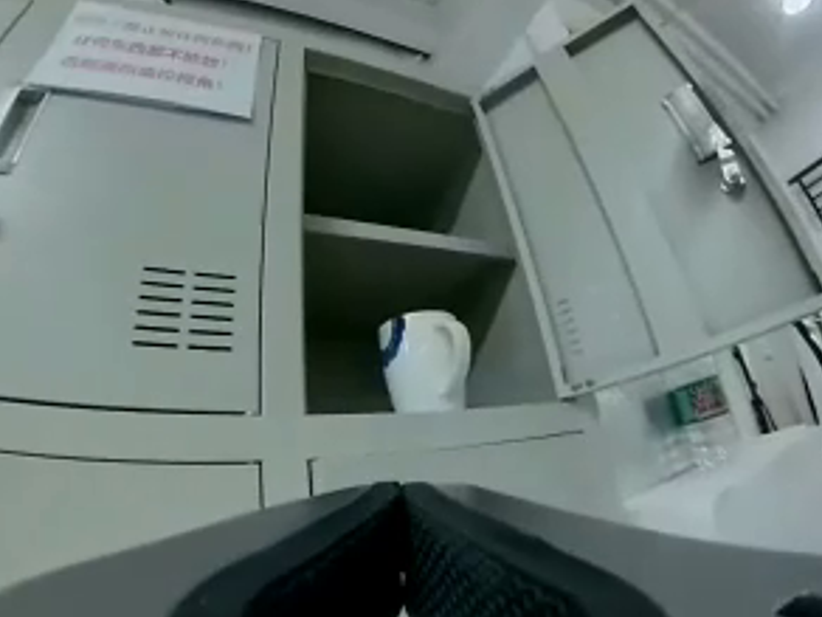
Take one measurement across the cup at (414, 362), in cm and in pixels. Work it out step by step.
Real size ≈ 7.9 cm
Edge pixels: (381, 362), (468, 362)
Apparent size = 468 − 381 = 87 px
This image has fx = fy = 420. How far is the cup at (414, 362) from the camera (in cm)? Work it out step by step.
Depth = focal length × real size / apparent size = 420 × 7.9 / 87 = 38.1 cm
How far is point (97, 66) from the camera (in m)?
0.33
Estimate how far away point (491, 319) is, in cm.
56.4
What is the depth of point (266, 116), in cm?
38.6
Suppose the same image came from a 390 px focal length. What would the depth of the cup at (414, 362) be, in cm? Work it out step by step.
Depth = focal length × real size / apparent size = 390 × 7.9 / 87 = 35.4 cm
